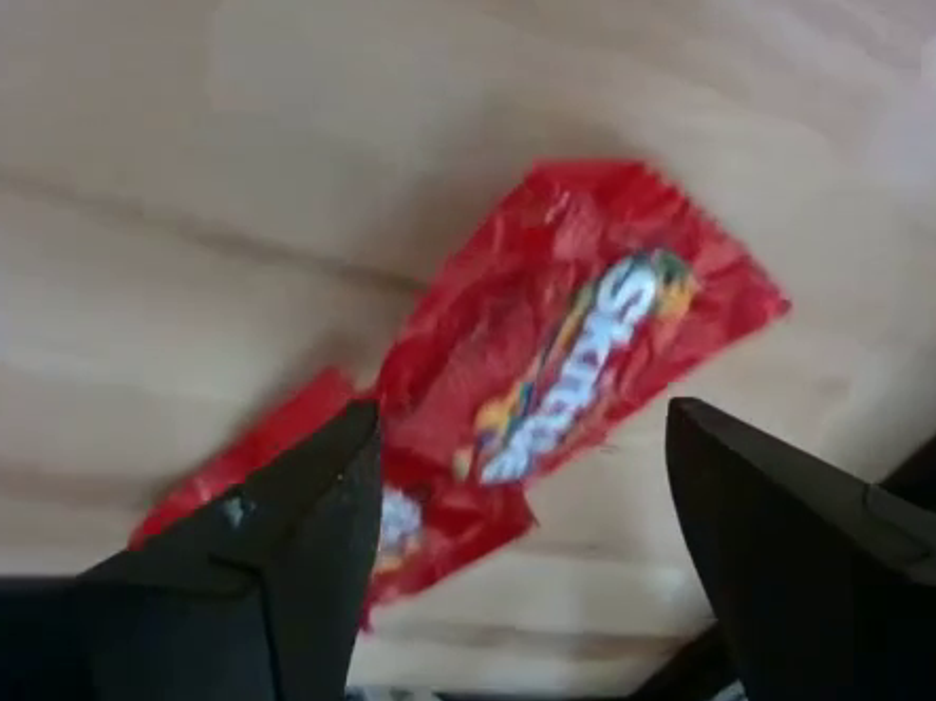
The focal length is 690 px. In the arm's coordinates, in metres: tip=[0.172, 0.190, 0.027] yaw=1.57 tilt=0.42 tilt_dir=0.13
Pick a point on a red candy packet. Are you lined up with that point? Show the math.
Red candy packet: at (596, 290)
Spot straight below the gripper: (535, 367)
Offset right in the picture ≈ 0.010 m
Offset up in the picture ≈ 0.014 m
Picture right, in the arm's axes = (cos(yaw), sin(yaw)) = (cos(1.57), sin(1.57)) = (0.001, 1.000)
Picture up, in the arm's axes = (-sin(yaw), cos(yaw)) = (-1.000, 0.001)
Move = offset right × picture right + offset up × picture up = 0.010 × (0.001, 1.000) + 0.014 × (-1.000, 0.001) = (-0.014, 0.010) m
New position = tip + move = (0.172, 0.190) + (-0.014, 0.010) = (0.158, 0.200) m
Length of the move = √((-0.014)² + 0.010²) = 0.017 m
Lined up (within 0.02 m)? 0.017 < 0.02, so yes
